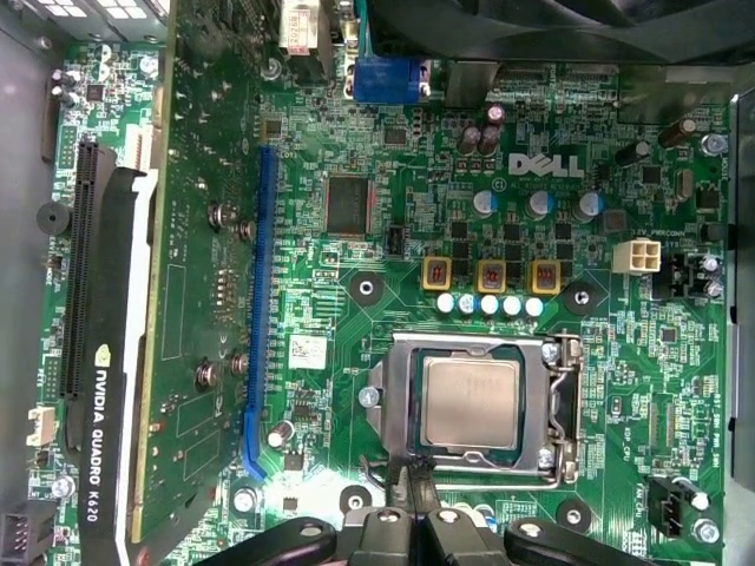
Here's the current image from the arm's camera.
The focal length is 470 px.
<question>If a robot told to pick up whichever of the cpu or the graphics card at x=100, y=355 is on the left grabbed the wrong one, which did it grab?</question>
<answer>The cpu.</answer>
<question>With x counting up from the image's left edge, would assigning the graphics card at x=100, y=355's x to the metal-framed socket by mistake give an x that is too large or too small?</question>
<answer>Too small.</answer>
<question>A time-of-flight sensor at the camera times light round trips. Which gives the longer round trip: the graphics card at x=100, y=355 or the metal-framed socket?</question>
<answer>The metal-framed socket.</answer>
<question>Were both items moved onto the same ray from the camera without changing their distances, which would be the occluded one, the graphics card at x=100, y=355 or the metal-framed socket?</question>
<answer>The metal-framed socket.</answer>
